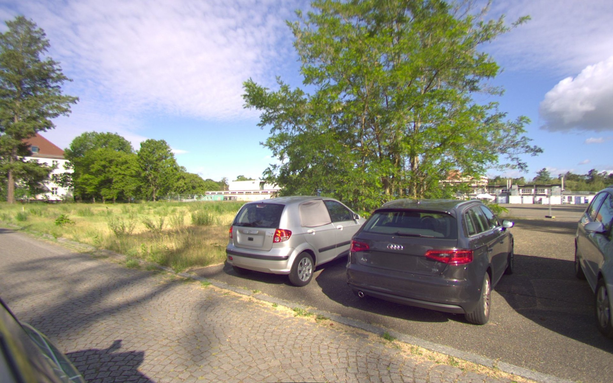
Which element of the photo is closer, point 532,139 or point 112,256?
point 112,256

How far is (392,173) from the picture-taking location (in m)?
11.1

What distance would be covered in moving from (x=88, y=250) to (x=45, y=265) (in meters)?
2.69

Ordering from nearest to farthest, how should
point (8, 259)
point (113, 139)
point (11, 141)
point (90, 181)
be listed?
point (8, 259), point (11, 141), point (90, 181), point (113, 139)

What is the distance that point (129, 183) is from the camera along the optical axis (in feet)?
183

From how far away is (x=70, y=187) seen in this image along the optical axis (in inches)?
2960

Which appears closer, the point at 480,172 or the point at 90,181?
the point at 480,172

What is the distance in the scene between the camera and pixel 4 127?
50725 millimetres

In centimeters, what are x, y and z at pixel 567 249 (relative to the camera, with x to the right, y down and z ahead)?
(646, 141, 776)

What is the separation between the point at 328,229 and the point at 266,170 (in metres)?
5.25

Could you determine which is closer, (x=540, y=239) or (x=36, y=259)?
(x=36, y=259)

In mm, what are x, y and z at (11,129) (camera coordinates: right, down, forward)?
(-43283, -8818, 47513)

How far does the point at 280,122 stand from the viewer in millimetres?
10434

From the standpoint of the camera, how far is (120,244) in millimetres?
9074

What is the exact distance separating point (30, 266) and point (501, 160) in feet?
43.5

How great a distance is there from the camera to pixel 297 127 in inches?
408

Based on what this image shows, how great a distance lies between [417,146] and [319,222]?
5434 millimetres

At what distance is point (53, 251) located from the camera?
921 centimetres

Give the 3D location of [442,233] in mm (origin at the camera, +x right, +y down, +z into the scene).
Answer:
(1572, 471, 3553)

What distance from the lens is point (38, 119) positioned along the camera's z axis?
167 ft

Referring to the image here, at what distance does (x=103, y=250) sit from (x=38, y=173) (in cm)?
5408

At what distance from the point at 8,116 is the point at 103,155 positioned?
64.5 feet

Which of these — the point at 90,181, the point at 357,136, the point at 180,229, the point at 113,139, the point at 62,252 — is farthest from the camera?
the point at 113,139
